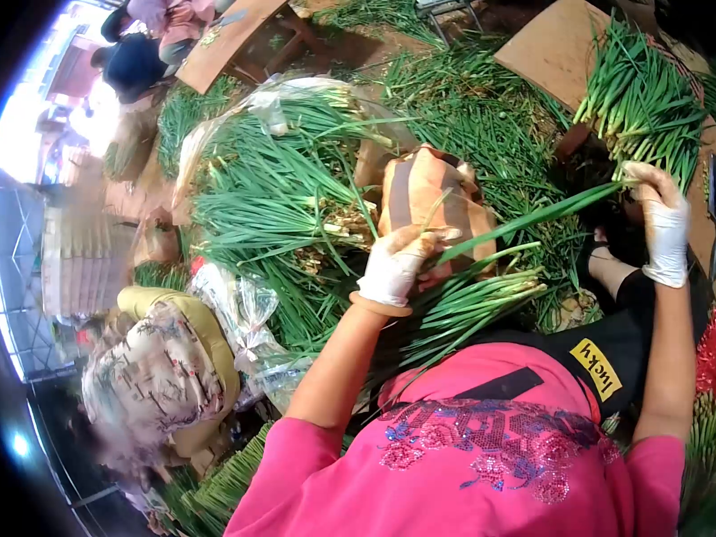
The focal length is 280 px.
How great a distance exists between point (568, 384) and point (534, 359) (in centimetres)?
6.3

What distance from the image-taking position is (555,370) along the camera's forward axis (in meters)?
0.265

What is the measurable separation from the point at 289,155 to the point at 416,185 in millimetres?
261

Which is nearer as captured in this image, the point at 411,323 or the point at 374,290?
the point at 374,290

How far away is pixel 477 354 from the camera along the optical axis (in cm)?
30.8

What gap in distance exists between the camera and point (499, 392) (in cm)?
23.9

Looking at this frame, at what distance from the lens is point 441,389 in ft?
0.956

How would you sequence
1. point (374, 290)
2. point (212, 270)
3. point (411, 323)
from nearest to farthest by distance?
point (374, 290) < point (411, 323) < point (212, 270)

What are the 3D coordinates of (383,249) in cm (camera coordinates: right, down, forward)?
(2.8, -2.2, 30.9)

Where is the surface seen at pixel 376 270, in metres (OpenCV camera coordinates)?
(0.021, 0.002, 0.312)

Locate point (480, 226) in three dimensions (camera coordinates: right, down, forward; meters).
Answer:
(0.174, -0.061, 0.362)

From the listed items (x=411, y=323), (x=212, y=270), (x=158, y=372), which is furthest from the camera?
(x=212, y=270)

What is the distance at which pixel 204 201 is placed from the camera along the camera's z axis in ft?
1.792

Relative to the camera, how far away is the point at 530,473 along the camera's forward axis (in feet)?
0.451

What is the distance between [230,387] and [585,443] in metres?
0.849

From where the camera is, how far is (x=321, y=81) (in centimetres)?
45.8

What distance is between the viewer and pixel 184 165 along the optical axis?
0.568 metres

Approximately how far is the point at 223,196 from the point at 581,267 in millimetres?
908

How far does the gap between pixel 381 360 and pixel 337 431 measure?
134 millimetres

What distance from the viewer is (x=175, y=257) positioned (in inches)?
47.53

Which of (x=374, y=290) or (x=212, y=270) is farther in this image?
(x=212, y=270)

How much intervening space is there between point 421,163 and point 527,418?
0.336 metres
